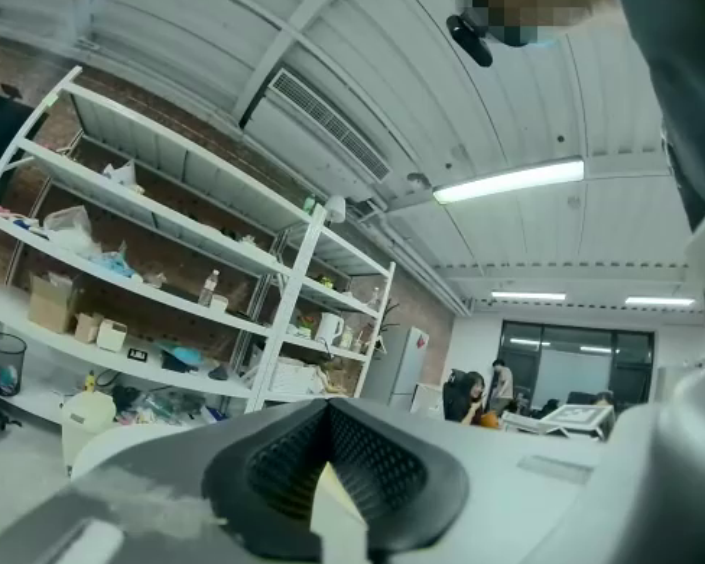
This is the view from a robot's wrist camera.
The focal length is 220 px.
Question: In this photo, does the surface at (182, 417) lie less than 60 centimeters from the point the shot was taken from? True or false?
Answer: false

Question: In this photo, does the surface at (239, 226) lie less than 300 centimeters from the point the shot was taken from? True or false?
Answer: true

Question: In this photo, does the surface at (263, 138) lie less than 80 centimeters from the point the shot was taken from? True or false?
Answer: false

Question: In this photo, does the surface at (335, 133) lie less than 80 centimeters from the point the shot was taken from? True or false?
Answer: false

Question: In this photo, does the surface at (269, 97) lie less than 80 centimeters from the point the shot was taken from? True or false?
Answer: false

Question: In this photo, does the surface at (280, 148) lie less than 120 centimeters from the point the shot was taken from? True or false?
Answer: false

